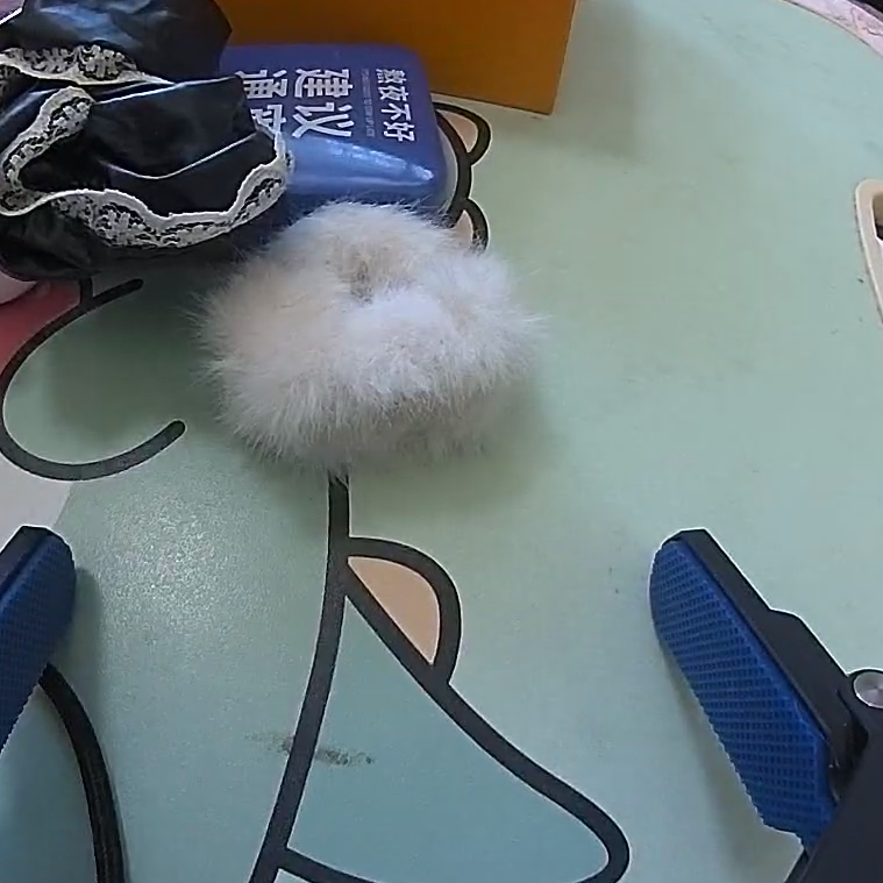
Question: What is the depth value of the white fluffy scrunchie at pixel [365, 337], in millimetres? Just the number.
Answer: 111

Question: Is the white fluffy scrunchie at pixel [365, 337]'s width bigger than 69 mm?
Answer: No.

